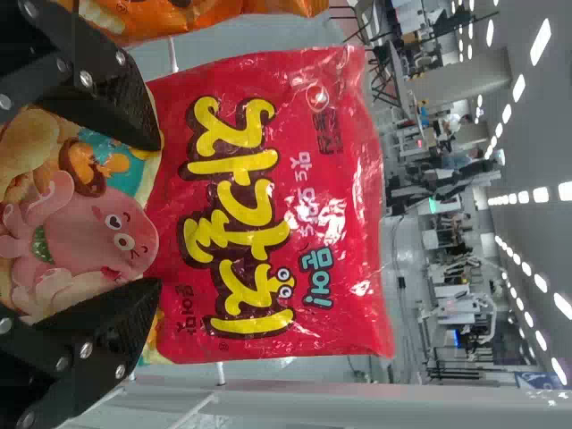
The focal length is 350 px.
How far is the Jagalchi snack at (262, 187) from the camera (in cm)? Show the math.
Real span ≈ 14.8 cm
Edge pixels: (258, 53), (268, 357)
Apparent span = √((268 − 258)² + (357 − 53)²) = 304 px
Depth = focal length × real span ÷ apparent span = 350 × 14.8 ÷ 304 = 17.0 cm
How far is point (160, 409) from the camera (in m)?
0.200
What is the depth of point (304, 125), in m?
0.163
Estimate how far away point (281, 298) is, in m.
0.167
